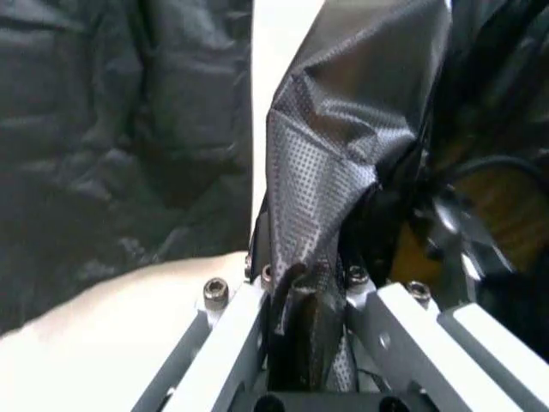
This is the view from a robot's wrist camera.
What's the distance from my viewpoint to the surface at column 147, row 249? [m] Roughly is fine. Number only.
0.38
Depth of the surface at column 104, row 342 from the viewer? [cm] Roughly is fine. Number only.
39
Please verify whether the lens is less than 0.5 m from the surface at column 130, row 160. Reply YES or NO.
YES
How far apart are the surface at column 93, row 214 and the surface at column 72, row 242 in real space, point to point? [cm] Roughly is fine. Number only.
3
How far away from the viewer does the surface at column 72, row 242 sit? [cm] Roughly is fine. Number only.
31
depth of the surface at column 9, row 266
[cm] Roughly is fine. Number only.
26
